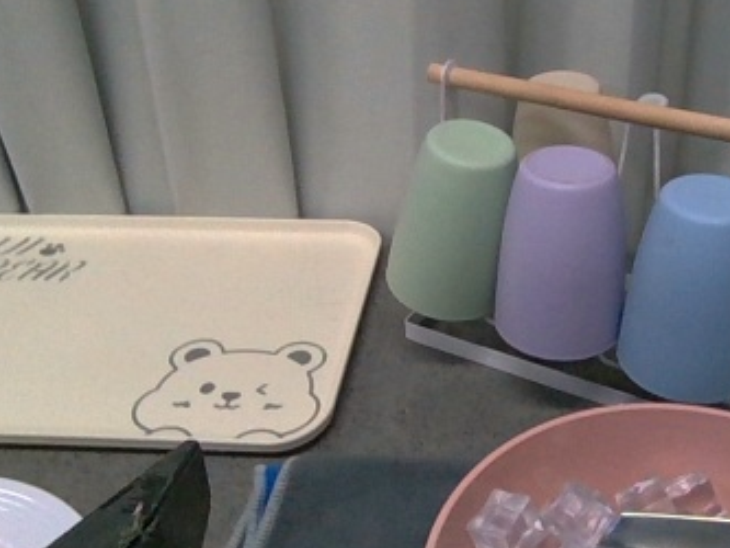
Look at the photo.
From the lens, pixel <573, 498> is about 35.9 cm away.
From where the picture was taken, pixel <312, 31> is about 66.3 cm away.
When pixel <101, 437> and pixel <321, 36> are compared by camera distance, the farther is pixel <321, 36>.
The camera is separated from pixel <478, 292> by 52.7 cm.
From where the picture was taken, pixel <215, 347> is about 62.0 cm away.
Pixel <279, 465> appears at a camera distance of 49.0 cm.
